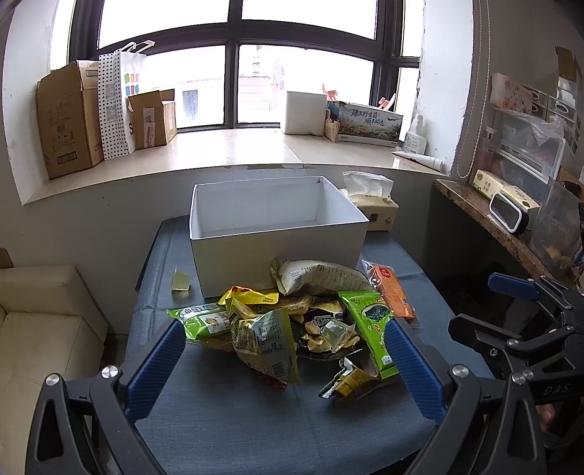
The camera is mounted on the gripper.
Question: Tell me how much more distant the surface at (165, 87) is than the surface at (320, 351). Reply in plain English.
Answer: It's 52 centimetres deeper.

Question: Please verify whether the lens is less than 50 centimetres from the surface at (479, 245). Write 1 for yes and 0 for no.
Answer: 0

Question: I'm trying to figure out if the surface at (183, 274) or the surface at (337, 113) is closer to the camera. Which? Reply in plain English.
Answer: It's the surface at (183, 274).

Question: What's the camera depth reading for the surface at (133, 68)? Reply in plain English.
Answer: Depth: 60 centimetres.

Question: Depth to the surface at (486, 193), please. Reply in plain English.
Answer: 62 centimetres from the camera.

